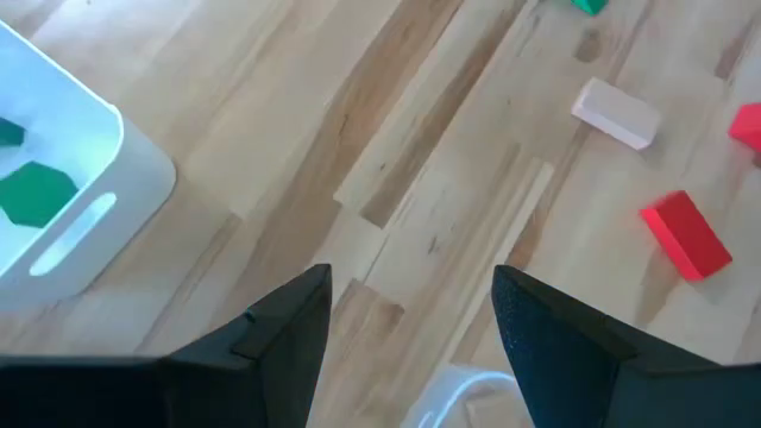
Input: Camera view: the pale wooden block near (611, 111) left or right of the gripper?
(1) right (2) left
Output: 1
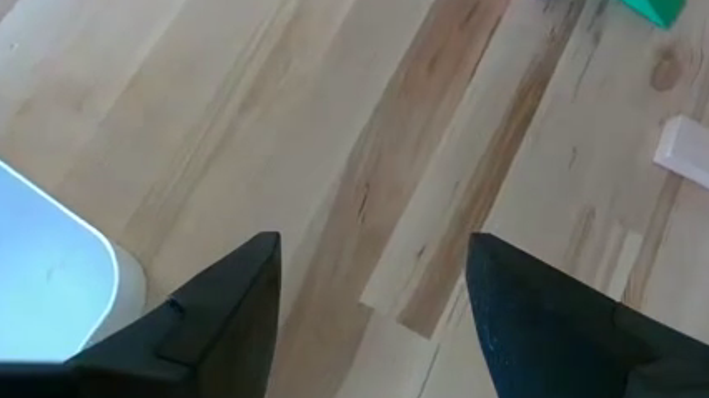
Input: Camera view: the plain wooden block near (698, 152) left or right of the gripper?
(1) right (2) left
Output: 1
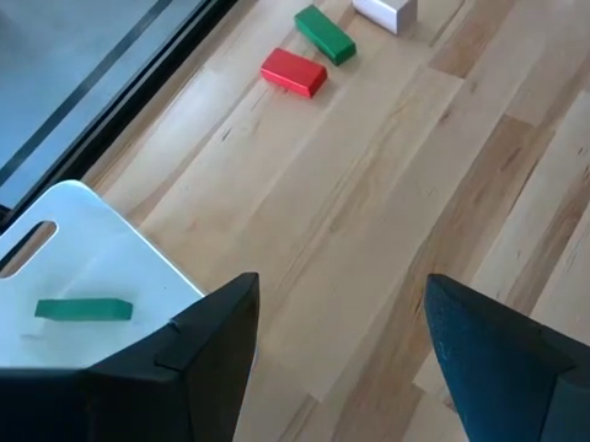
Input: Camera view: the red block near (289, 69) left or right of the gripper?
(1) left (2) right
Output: 1
